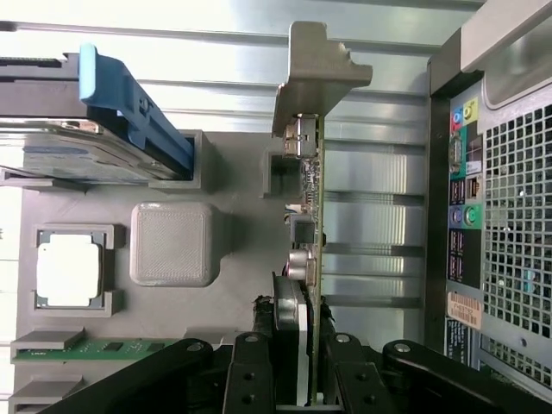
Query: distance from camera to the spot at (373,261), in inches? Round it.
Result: The spot at (373,261) sits about 10 inches away.
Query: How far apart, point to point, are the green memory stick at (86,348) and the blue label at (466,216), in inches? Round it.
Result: approx 11 inches
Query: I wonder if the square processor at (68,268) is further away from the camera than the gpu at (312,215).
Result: yes
